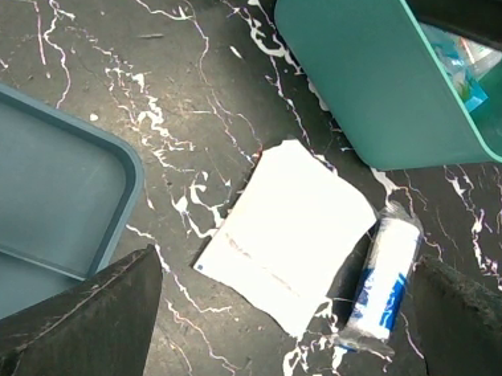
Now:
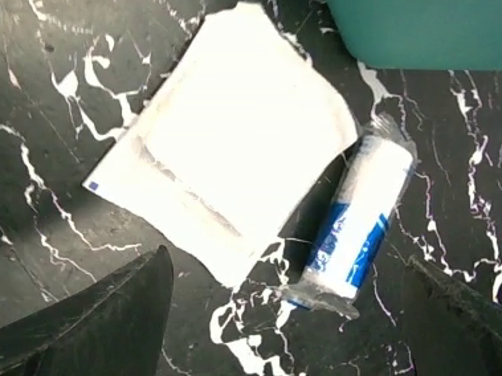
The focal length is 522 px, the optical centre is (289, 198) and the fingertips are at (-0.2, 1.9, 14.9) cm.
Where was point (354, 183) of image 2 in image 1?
[377, 252]
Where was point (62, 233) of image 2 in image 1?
[181, 301]
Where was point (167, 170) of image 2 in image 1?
[246, 253]
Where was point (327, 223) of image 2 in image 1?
[361, 283]
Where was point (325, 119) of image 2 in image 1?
[352, 209]
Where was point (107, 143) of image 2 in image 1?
[206, 239]
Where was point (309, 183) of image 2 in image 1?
[345, 256]
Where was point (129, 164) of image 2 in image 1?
[221, 251]
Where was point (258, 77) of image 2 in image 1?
[301, 186]
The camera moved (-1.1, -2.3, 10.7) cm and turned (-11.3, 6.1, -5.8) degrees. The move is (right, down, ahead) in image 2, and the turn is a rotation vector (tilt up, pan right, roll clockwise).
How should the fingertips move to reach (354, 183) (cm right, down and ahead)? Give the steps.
In image 1: (377, 252)
Lens distortion: small
With the camera's turn undone = (377, 252) rotated by (11.3, -6.1, 5.8) degrees = (320, 154)
Shift in x = 320 - 354 = -34 px
Pixels from centre = 320 - 289 = 31 px
Depth = (focal length * move right - pixels from centre * move ahead) / shift = (522 * (-1.1) - 31 * 10.7) / (-34) = (-574.2 - 331.7) / (-34) = -905.9 / (-34) = 26.6 cm
Right of the camera = (x - centre x) * depth / focal length = (354 - 289) * 26.6 / 522 = 3.3 cm
Down from the camera = (y - centre y) * depth / focal length = (183 - 198) * 26.6 / 522 = -0.8 cm
Offset = (right, down, depth) - fingertips = (3.3, -0.8, 26.6) - (-0.2, 1.9, 14.9) = (3.5, -2.7, 11.7) cm
Would the fingertips close on that exact spot? no
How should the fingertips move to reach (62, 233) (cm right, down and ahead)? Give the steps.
In image 1: (181, 301)
Lens distortion: small
With the camera's turn undone = (181, 301) rotated by (11.3, -6.1, 5.8) degrees = (119, 184)
Shift in x = 119 - 62 = 57 px
Pixels from centre = 119 - 289 = -170 px
Depth = (focal length * move right - pixels from centre * move ahead) / shift = (522 * (-1.1) - (-170) * 10.7) / 57 = (-574.2 - (-1819)) / 57 = 1244.8 / 57 = 21.8 cm
Right of the camera = (x - centre x) * depth / focal length = (62 - 289) * 21.8 / 522 = -9.5 cm
Down from the camera = (y - centre y) * depth / focal length = (233 - 198) * 21.8 / 522 = 1.5 cm
Offset = (right, down, depth) - fingertips = (-9.5, 1.5, 21.8) - (-0.2, 1.9, 14.9) = (-9.3, -0.4, 6.9) cm
Would the fingertips close on that exact spot? no
